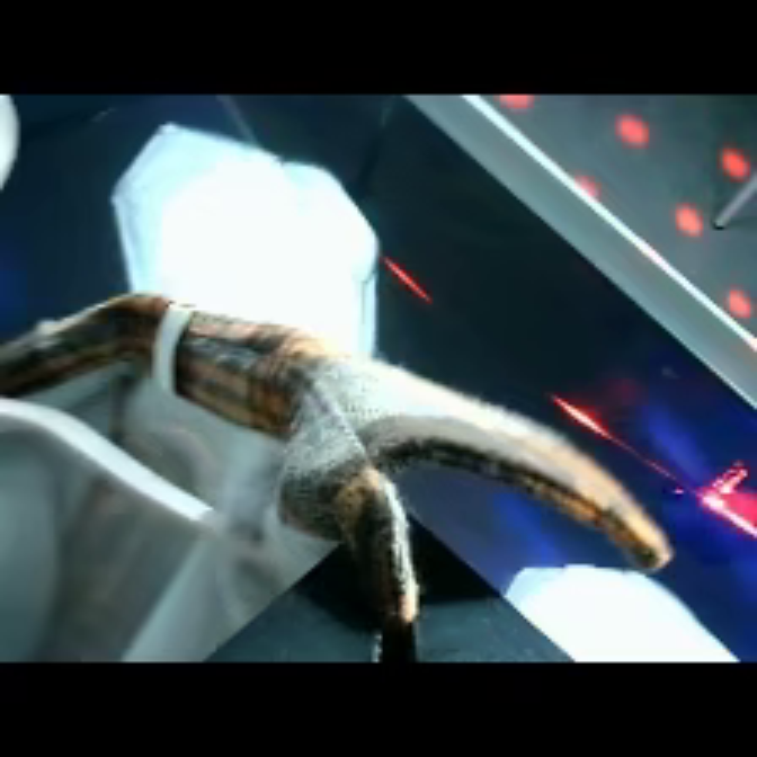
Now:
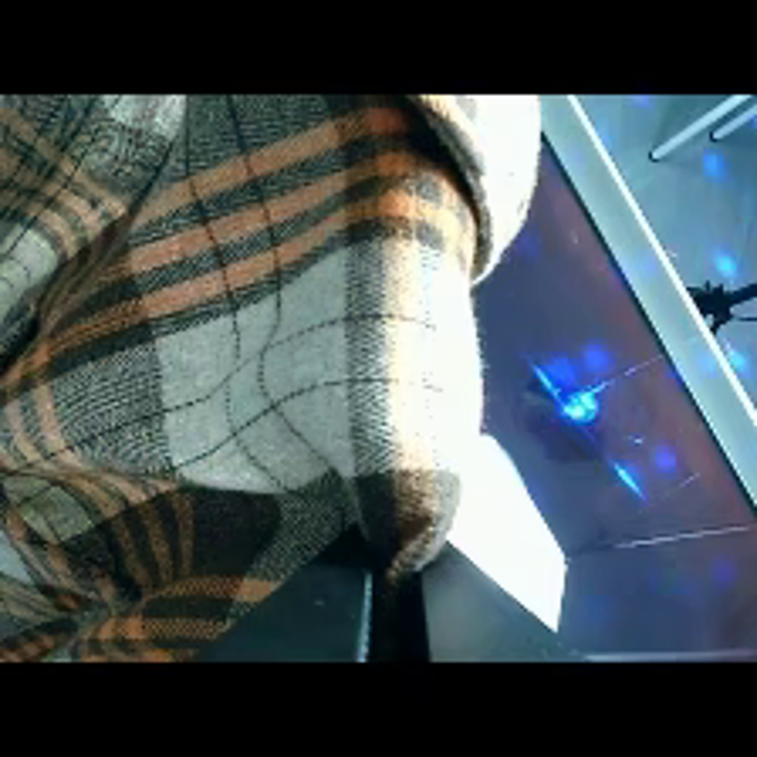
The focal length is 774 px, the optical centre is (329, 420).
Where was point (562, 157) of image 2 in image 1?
[622, 285]
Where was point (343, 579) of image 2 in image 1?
on the gripper
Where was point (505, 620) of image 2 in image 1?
on the gripper
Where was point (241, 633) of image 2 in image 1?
on the gripper
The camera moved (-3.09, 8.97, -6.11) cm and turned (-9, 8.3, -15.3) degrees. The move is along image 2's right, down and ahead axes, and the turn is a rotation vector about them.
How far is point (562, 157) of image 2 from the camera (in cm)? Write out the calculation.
Match in image 1: (622, 285)
Lens distortion: small
With the camera's turn undone = (622, 285) rotated by (9, -8.3, 15.3) degrees = (548, 234)
Shift in y = 234 - 157 = 77 px
Pixels from centre = 234 - 420 = -186 px
Depth = (focal length · move down - pixels from centre · move ahead) / shift = (774 · 8.97 - (-186) · (-6.11)) / 77 = (6942.78 - 1136.46) / 77 = 5806.32 / 77 = 75.4 cm
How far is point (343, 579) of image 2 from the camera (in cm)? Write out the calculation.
Match in image 1: it moves with the camera, so can't triangulate
Estimated depth ≈ 13.2 cm
